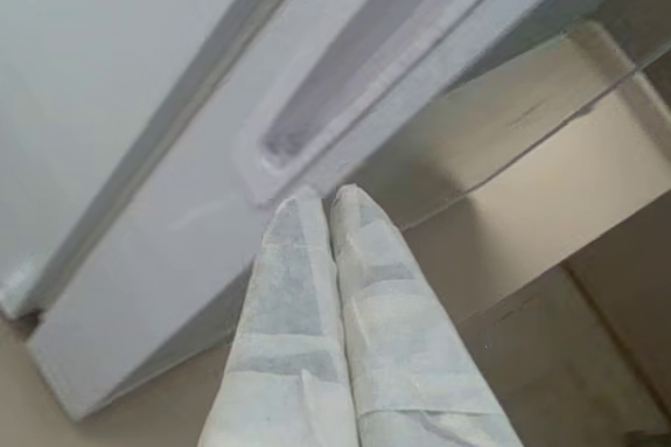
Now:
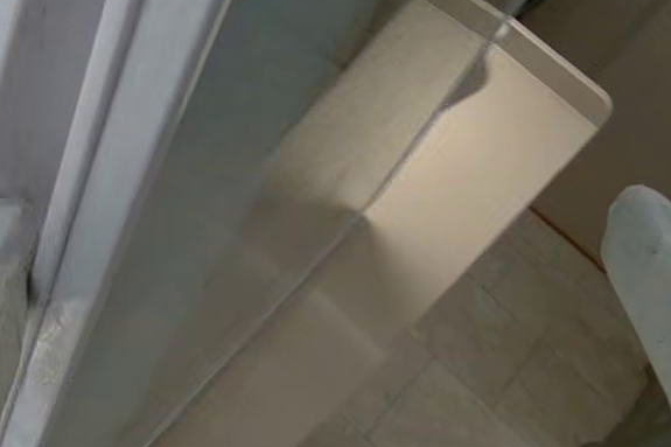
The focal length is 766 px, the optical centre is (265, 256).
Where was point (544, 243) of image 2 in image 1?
[563, 294]
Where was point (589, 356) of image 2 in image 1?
[578, 408]
